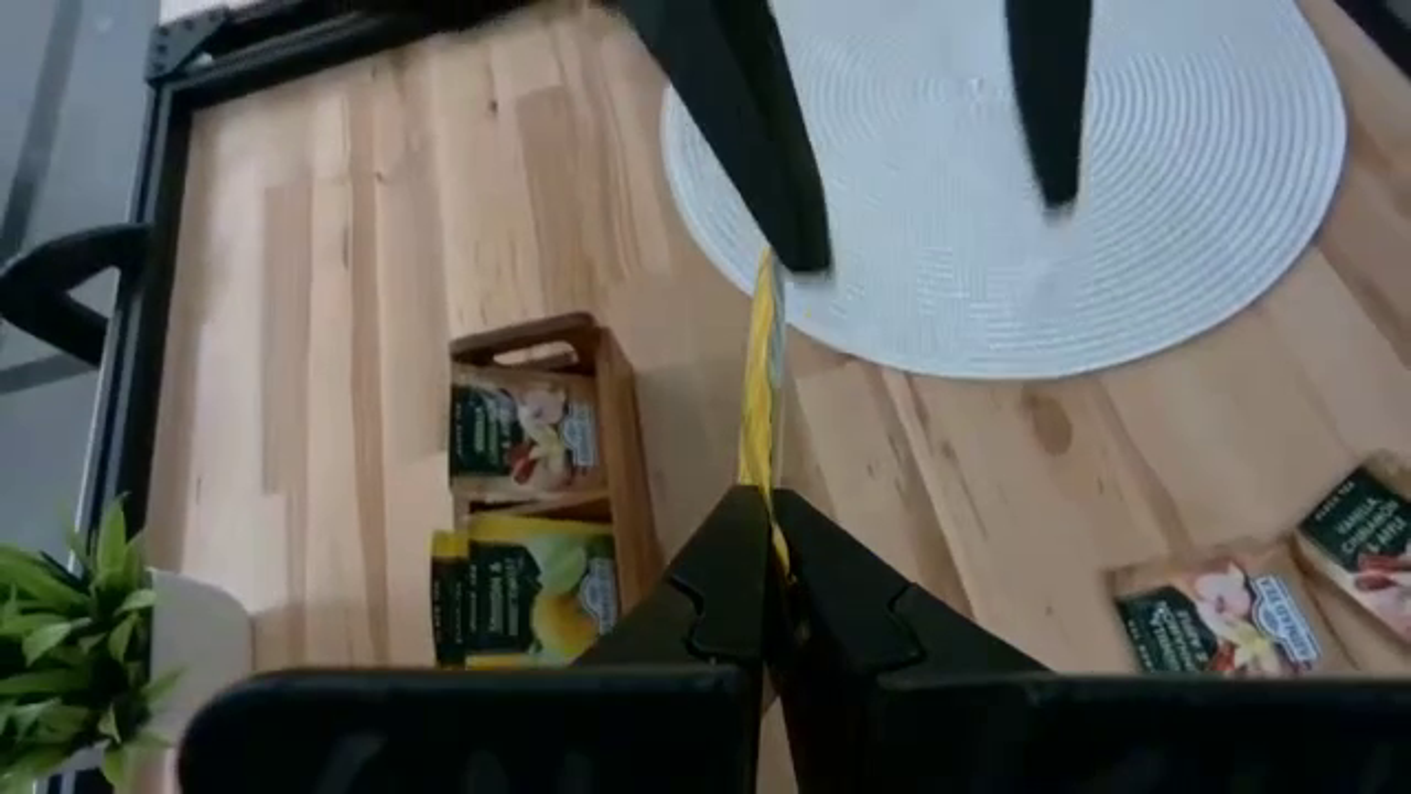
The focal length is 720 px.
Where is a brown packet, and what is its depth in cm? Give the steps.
Pixel: (1218, 609)
Edges: (1133, 643), (1313, 601)
Span in pixels = √((1313 − 1133)² + (643 − 601)²) = 185 px
Real span ≈ 7.1 cm
Distance from the camera = focal length × real span / span in pixels = 720 × 7.1 / 185 = 27.6 cm
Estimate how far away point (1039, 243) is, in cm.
36.9
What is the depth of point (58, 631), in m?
0.238
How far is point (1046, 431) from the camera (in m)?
0.332
